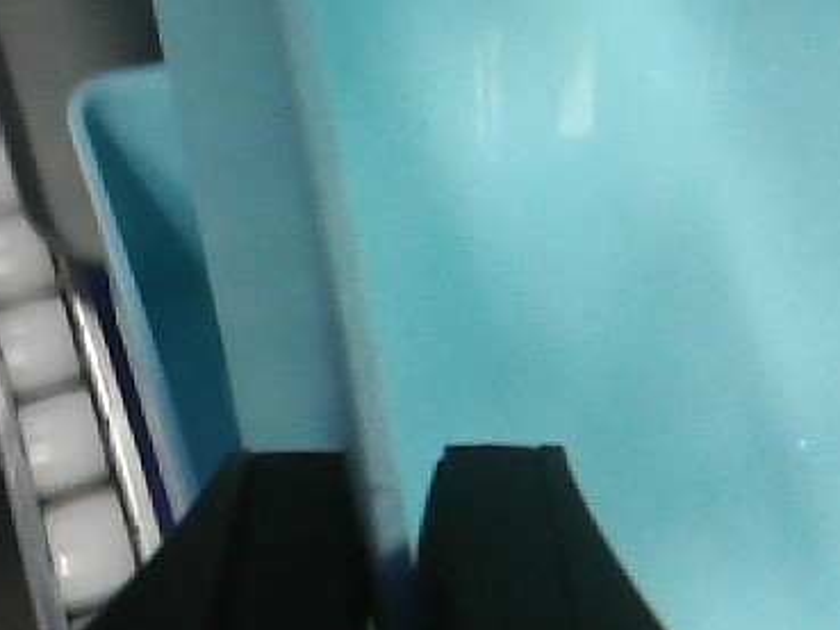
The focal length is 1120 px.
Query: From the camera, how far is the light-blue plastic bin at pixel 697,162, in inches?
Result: It's roughly 9.2 inches from the lens.
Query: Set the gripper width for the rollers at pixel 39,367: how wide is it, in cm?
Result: Close to 2.3 centimeters.
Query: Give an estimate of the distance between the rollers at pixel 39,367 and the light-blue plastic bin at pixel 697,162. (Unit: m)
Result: Somewhere around 0.245 meters.
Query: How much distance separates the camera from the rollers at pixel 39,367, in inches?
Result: Roughly 15.1 inches from the viewpoint.
